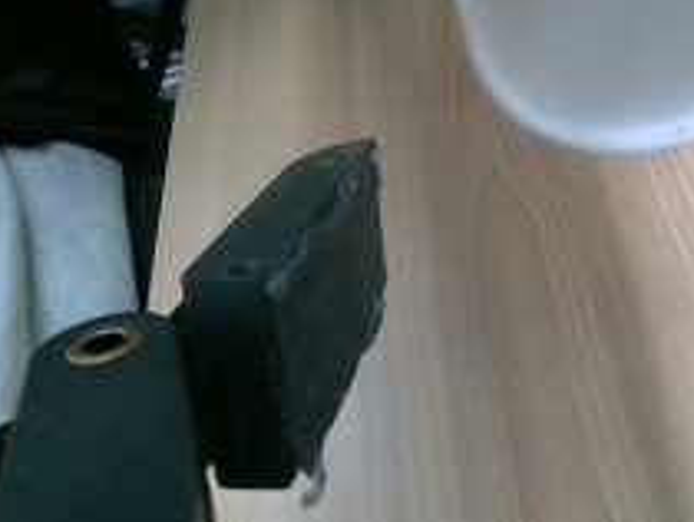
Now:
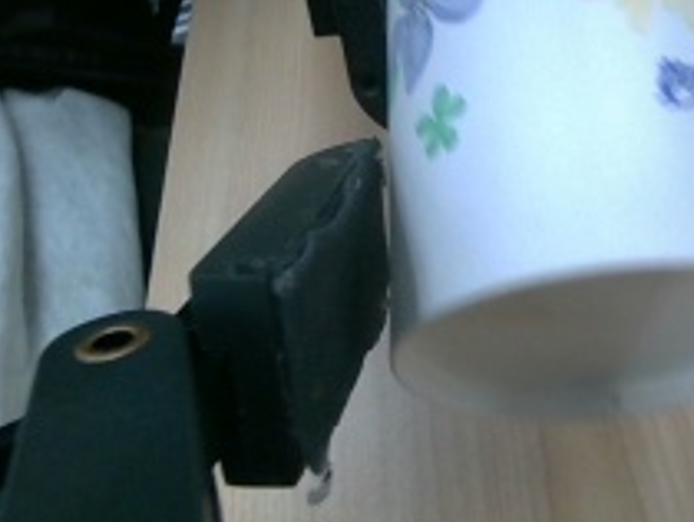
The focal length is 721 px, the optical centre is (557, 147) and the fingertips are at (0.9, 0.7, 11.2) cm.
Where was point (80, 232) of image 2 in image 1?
[79, 275]
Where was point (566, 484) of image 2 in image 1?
[536, 485]
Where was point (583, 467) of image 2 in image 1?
[551, 469]
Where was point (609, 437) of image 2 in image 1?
[575, 440]
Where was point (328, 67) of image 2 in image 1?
[312, 112]
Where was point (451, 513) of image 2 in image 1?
[432, 517]
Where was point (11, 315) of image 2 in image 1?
[18, 351]
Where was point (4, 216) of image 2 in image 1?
[9, 260]
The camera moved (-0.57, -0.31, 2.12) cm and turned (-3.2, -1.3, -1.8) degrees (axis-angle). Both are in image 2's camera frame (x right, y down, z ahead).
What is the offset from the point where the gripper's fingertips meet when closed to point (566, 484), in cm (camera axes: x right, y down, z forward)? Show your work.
Same point in image 1: (536, 485)
Lens distortion: small
With the camera's turn undone = (536, 485) rotated by (3.2, 1.3, 1.8) degrees = (543, 436)
Shift in y = 436 - 484 = -48 px
Pixels from centre = 436 - 147 = 289 px
Depth = (focal length * move down - pixels from centre * move ahead) / shift = (721 * (-0.31) - 289 * 2.12) / (-48) = (-223.51 - 612.68) / (-48) = -836.19 / (-48) = 17.4 cm
Right of the camera = (x - centre x) * depth / focal length = (566 - 557) * 17.4 / 721 = 0.2 cm
Down from the camera = (y - centre y) * depth / focal length = (484 - 147) * 17.4 / 721 = 8.1 cm
Offset = (right, down, depth) - fingertips = (0.2, 8.1, 17.4) - (0.9, 0.7, 11.2) = (-0.7, 7.4, 6.2) cm
Would closing now pinch that exact spot? no
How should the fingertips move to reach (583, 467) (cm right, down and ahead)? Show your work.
Same point in image 1: (551, 469)
Lens distortion: small
With the camera's turn undone = (551, 469) rotated by (3.2, 1.3, 1.8) degrees = (558, 422)
Shift in y = 422 - 467 = -45 px
Pixels from centre = 422 - 147 = 275 px
Depth = (focal length * move down - pixels from centre * move ahead) / shift = (721 * (-0.31) - 275 * 2.12) / (-45) = (-223.51 - 583) / (-45) = -806.51 / (-45) = 17.9 cm
Right of the camera = (x - centre x) * depth / focal length = (583 - 557) * 17.9 / 721 = 0.6 cm
Down from the camera = (y - centre y) * depth / focal length = (467 - 147) * 17.9 / 721 = 7.9 cm
Offset = (right, down, depth) - fingertips = (0.6, 7.9, 17.9) - (0.9, 0.7, 11.2) = (-0.3, 7.2, 6.7) cm
Would closing now pinch that exact spot? no
